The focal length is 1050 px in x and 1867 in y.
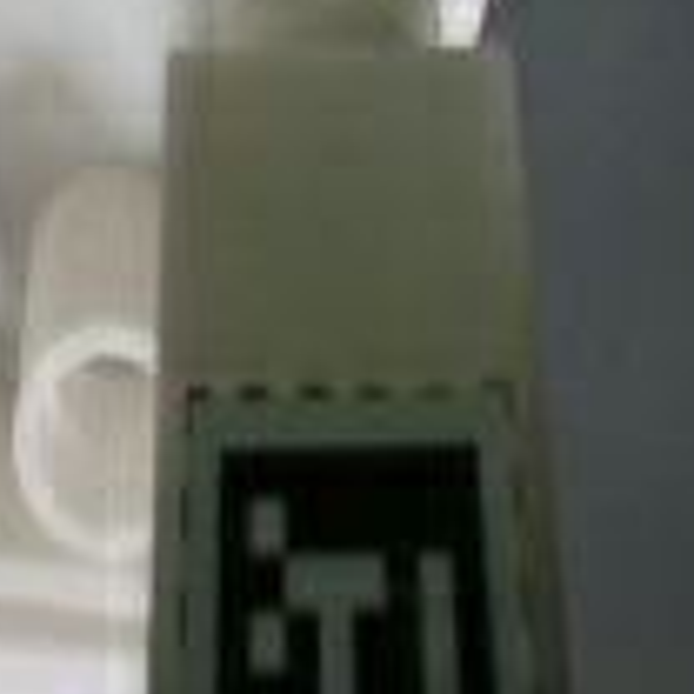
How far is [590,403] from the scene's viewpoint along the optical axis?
0.777 feet

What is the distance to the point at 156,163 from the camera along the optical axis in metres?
0.186

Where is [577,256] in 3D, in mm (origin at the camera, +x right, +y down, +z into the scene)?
(47, -10, 219)

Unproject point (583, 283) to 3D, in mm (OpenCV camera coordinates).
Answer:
(49, -8, 223)

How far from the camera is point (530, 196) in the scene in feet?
0.693

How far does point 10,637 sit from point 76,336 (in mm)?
46

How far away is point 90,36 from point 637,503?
0.144 metres

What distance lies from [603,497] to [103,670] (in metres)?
0.117

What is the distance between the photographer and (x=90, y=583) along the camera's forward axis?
0.195 meters

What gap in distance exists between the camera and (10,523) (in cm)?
18.7

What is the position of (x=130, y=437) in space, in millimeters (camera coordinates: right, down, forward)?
(-40, 9, 193)

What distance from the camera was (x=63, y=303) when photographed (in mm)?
172

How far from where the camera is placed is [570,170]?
0.210 m

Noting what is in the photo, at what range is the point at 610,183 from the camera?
0.213m

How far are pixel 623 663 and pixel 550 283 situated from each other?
80mm

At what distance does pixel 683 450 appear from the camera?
247 mm
